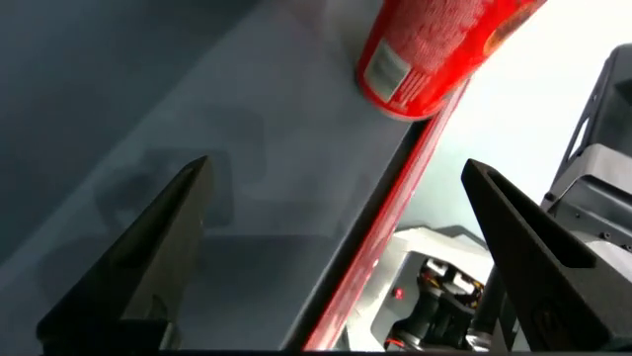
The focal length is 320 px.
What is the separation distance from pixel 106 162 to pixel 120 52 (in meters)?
0.076

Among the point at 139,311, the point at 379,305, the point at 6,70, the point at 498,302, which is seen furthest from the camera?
the point at 379,305

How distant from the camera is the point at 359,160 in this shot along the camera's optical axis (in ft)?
0.657

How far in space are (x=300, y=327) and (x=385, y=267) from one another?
80.0 centimetres

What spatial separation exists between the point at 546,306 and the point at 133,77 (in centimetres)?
23.1

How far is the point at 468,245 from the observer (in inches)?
38.67

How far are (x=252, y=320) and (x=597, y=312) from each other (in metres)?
0.141

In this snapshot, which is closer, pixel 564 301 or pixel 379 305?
pixel 564 301

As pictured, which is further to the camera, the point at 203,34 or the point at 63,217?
the point at 203,34

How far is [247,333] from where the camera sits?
0.162 m

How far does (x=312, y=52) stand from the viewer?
0.726 feet

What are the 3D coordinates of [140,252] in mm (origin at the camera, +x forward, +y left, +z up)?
(84, 47, -18)

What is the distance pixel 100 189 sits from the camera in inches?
6.93

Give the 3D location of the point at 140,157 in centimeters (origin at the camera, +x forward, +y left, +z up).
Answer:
(18.4, 10.3, 1.6)

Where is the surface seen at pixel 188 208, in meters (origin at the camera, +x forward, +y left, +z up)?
(0.101, 0.041, -0.007)

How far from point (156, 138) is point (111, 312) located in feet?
0.473

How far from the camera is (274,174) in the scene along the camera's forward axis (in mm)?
191

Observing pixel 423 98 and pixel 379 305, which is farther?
pixel 379 305

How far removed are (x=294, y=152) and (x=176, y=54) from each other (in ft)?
0.337

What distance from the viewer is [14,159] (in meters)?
0.175

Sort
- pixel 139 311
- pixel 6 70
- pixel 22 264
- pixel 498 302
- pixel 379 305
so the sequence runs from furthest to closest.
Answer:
pixel 379 305 → pixel 498 302 → pixel 6 70 → pixel 22 264 → pixel 139 311

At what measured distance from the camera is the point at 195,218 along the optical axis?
0.107m

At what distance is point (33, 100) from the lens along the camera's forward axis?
0.187 m
